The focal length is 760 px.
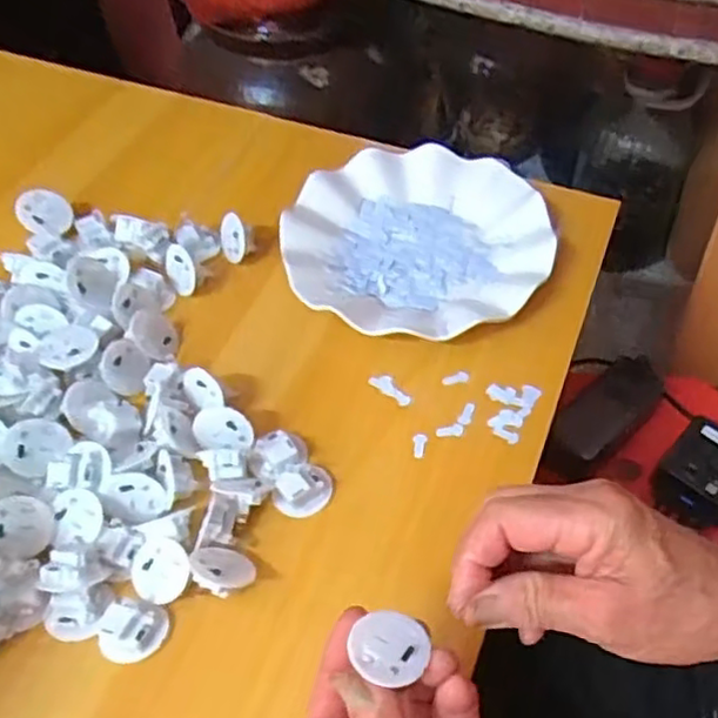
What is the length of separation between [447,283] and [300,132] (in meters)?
0.22

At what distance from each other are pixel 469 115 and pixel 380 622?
1.14 meters

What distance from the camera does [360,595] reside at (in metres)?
0.41

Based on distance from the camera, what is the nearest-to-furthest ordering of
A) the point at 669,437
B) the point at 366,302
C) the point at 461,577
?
the point at 461,577 → the point at 366,302 → the point at 669,437

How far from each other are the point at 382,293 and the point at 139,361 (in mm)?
158

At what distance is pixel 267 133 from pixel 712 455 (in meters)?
0.47

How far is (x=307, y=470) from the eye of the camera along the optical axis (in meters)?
0.44

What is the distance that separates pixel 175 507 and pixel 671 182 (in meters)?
0.86

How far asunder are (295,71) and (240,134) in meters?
0.47

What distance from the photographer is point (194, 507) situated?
44.0cm

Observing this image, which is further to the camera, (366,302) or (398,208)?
(398,208)

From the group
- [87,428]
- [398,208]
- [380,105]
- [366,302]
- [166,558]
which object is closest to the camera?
[166,558]

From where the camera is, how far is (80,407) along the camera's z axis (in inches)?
18.37

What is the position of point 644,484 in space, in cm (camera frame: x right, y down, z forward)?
(27.1, 12.0, 67.2)

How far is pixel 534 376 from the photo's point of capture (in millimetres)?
479

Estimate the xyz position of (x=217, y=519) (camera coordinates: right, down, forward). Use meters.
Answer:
(-0.070, 0.087, 0.413)

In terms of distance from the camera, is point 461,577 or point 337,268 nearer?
point 461,577

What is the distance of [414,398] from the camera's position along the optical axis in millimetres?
480

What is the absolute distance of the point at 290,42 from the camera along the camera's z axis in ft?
3.59

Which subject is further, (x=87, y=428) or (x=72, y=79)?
(x=72, y=79)

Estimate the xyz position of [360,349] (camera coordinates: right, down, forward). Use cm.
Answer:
(0.5, -0.3, 50.9)

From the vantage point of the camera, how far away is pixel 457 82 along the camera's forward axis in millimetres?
1261

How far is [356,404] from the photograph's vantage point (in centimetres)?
48.4
